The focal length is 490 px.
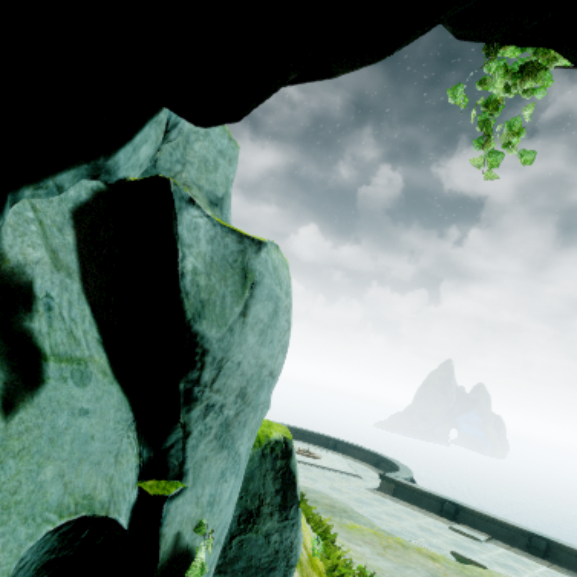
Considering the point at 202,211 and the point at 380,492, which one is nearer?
the point at 202,211

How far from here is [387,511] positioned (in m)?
20.2

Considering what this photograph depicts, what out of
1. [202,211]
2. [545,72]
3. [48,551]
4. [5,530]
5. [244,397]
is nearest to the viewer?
[5,530]

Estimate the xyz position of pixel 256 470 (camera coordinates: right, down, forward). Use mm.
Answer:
(-320, 1786, 4560)

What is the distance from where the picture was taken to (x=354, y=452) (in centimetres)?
3294

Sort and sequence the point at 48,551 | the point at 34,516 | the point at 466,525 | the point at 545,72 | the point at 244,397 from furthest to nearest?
the point at 466,525 → the point at 545,72 → the point at 244,397 → the point at 48,551 → the point at 34,516

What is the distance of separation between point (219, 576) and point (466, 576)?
11624 mm

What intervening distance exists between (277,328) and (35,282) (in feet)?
6.86

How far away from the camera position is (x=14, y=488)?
6.41ft

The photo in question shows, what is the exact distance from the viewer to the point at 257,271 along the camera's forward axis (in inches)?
141

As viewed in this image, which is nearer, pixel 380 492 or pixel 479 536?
pixel 479 536

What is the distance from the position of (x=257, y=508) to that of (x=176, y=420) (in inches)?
80.9

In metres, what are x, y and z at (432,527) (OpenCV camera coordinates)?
(5.90, 9.90, 19.52)

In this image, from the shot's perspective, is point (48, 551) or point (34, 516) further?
point (48, 551)

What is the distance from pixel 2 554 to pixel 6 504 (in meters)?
0.20

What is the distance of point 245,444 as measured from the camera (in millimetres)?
3860

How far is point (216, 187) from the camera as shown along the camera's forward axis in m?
4.42

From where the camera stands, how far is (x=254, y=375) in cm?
375

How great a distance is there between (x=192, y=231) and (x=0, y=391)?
5.03ft

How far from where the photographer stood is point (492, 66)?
4018 millimetres

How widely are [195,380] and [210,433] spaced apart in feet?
1.48

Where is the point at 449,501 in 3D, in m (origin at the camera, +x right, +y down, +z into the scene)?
(7.26, 9.75, 21.77)

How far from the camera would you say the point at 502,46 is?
4.03 m
